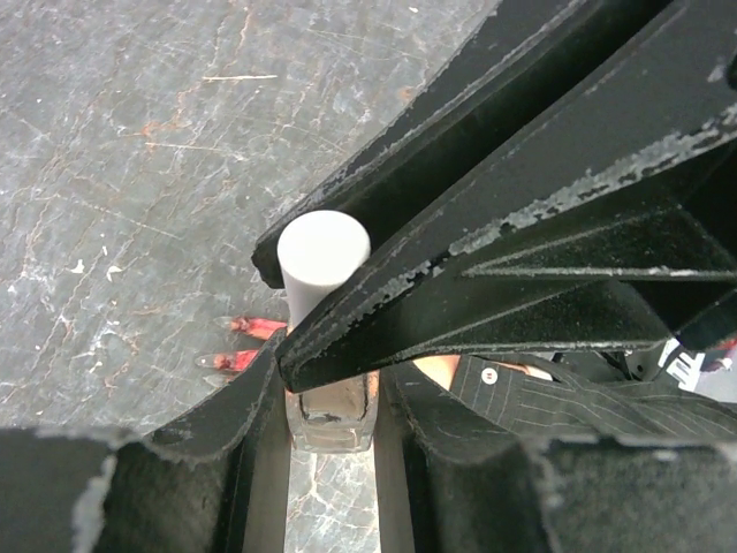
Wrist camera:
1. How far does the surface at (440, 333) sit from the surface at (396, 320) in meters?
approx. 0.014 meters
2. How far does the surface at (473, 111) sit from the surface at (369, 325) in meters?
approx. 0.037 meters
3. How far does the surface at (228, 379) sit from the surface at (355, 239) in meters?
approx. 0.305 meters
